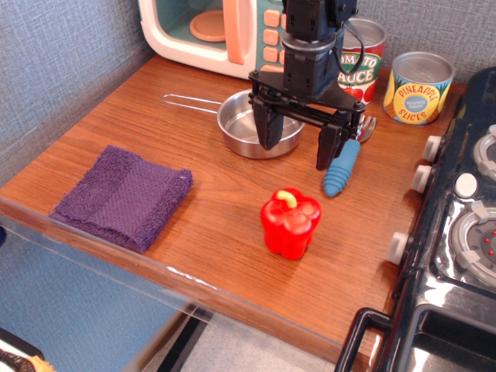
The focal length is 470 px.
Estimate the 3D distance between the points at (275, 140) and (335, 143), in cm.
7.3
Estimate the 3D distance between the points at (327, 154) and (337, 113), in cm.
3.5
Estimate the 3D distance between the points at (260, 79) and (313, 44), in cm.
6.6
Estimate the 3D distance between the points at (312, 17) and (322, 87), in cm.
6.2
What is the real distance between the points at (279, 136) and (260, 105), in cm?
4.8
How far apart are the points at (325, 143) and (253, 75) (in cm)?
8.2
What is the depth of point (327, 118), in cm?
37.3
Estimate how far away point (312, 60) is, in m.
0.339
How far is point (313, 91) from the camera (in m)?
0.357
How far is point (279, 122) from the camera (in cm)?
41.9
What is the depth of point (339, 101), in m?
0.358
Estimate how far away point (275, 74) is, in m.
0.389
